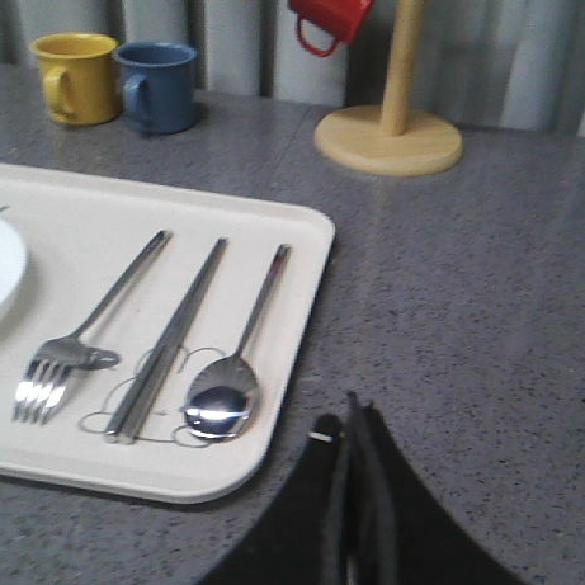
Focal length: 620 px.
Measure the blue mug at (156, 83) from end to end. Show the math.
Real size ≈ 9.3 cm
Edges: (156, 41), (156, 132)
Size in the image = 132 − 41 = 91 px
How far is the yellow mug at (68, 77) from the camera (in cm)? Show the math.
Real size ≈ 6.7 cm
Edges: (42, 79), (116, 76)
Size in the image = √((116 − 42)² + (79 − 76)²) = 74 px
Depth = focal length × real size / size in the image = 620 × 6.7 / 74 = 56.1 cm
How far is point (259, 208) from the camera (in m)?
0.49
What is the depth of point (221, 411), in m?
0.32
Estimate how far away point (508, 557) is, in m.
0.27
